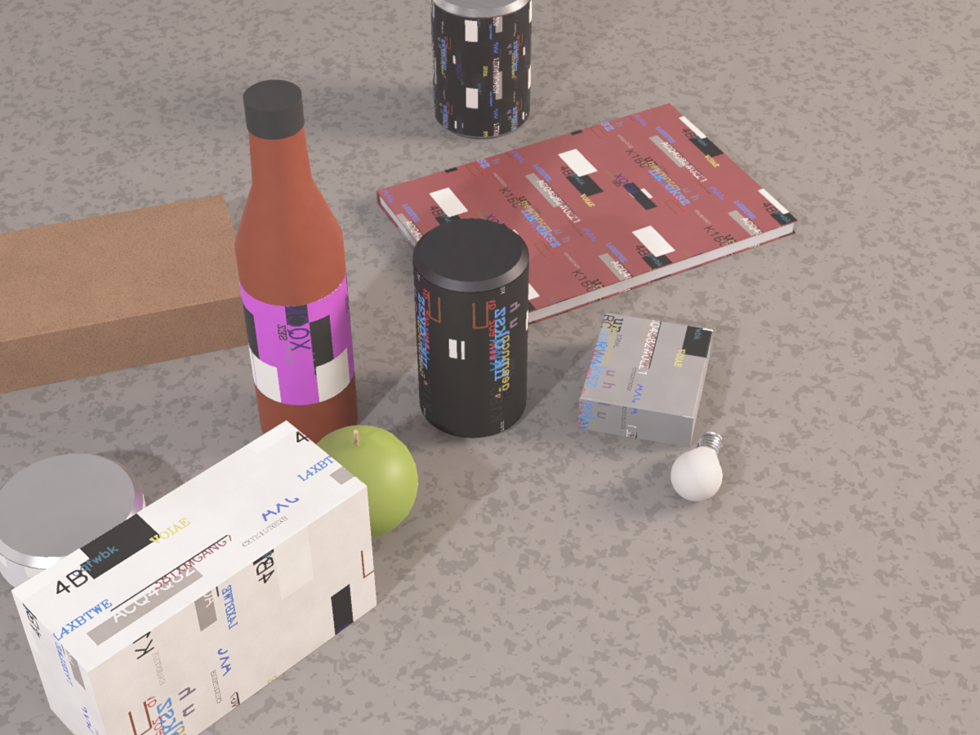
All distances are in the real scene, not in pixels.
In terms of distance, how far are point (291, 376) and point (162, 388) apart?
124mm

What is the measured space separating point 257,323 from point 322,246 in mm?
64

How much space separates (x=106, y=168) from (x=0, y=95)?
0.142 m

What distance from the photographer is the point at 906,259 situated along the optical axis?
1.056 metres

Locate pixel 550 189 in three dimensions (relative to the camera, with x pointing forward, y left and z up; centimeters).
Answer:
(109.7, -4.3, 12.7)

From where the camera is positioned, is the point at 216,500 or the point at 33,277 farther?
the point at 33,277

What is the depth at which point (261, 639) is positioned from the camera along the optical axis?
773 mm

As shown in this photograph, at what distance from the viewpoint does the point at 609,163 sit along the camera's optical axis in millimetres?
1120

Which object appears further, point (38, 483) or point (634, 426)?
point (634, 426)

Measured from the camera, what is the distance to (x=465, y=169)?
3.659ft

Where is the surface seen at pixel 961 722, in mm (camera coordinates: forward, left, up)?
(780, -239, -180)

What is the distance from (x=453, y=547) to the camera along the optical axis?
2.841 ft

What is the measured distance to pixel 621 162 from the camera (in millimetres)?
1122

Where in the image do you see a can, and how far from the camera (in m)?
(471, 326), 0.864 m

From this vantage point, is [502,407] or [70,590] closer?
[70,590]

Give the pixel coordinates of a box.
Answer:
[203,592]

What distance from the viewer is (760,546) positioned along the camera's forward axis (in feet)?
2.841

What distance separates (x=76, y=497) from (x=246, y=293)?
0.146 metres

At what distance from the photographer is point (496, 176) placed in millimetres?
1108
